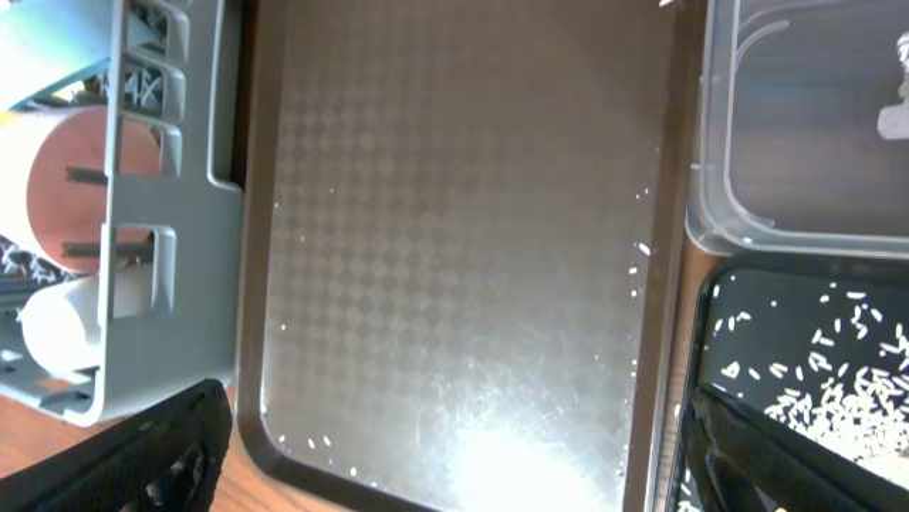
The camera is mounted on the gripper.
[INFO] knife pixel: Can't see any knife.
[INFO] required lateral move for the black tray at pixel (717, 305): Right.
[INFO] the brown serving tray at pixel (455, 214) forward offset from the gripper tips along the gripper's axis: 21cm.
